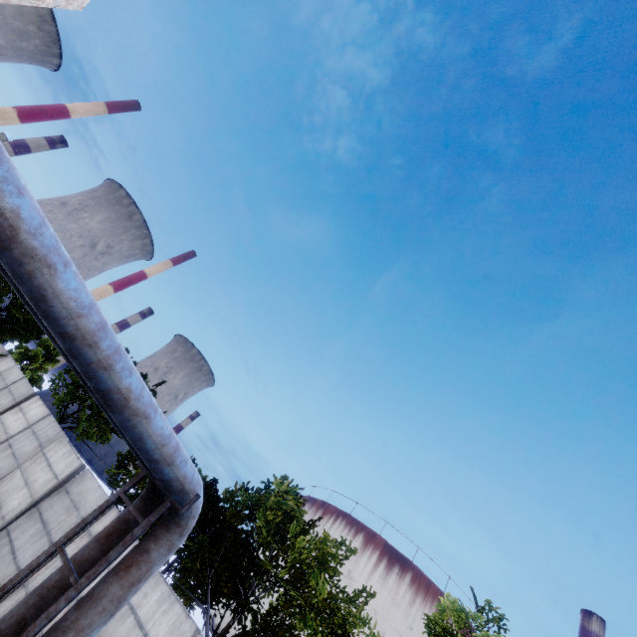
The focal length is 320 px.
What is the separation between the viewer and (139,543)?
549cm

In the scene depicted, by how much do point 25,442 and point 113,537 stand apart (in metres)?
14.5

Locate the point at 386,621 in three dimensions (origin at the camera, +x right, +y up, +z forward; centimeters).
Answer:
(1190, -5290, 5559)

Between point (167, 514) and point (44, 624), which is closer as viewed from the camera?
point (44, 624)

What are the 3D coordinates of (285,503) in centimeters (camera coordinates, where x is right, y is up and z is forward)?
(-112, -622, 1073)

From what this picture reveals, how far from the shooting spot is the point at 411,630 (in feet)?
182

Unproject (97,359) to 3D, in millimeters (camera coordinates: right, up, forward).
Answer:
(-2819, -526, 4055)

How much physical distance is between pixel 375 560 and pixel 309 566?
6471 cm

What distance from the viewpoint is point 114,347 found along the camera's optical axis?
4.22m

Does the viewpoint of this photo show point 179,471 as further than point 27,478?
No

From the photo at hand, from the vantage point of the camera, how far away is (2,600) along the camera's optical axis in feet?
31.5

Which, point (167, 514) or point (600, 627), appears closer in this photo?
point (167, 514)

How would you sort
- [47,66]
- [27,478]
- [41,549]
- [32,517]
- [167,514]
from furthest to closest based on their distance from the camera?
[47,66]
[27,478]
[32,517]
[41,549]
[167,514]

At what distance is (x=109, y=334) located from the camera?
4164mm

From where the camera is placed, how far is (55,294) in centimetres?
359

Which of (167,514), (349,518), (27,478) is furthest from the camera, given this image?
(349,518)

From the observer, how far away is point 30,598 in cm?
504

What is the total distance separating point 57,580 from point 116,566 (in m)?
0.98

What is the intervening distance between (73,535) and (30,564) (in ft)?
1.92

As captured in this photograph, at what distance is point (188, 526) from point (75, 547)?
8515 mm

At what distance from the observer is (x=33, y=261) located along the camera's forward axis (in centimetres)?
339

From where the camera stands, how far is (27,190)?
3328 mm

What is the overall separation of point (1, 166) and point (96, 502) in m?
13.3
